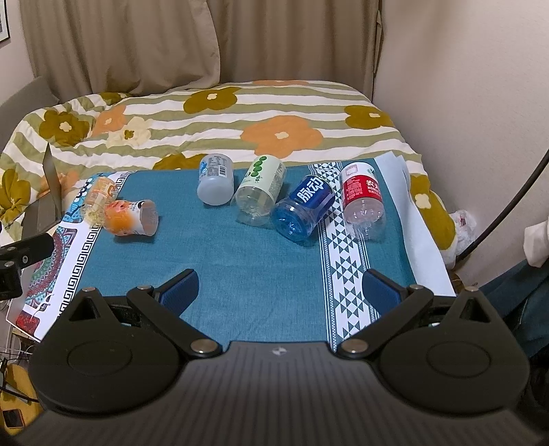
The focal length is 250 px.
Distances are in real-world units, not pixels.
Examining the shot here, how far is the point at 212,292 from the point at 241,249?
3.04 inches

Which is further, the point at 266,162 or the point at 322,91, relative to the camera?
the point at 322,91

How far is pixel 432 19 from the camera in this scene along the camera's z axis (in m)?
0.65

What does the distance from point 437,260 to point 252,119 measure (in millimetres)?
876

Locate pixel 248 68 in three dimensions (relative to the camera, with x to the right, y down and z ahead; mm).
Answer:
(-173, -832, 1332)

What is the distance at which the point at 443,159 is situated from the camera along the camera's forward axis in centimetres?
82.3

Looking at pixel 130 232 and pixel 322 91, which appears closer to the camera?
pixel 130 232

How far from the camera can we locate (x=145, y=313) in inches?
2.72

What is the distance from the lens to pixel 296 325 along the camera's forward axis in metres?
0.29

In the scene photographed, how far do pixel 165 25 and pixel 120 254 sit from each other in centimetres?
128.2

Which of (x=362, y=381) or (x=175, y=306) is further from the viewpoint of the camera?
(x=175, y=306)

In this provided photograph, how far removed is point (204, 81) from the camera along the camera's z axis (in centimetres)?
123.0

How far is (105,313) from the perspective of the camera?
0.06 meters

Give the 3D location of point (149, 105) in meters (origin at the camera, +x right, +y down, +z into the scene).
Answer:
(-0.649, -0.533, 1.101)

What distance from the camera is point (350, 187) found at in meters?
0.38

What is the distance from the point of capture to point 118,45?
1065mm

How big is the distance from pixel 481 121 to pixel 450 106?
0.575ft
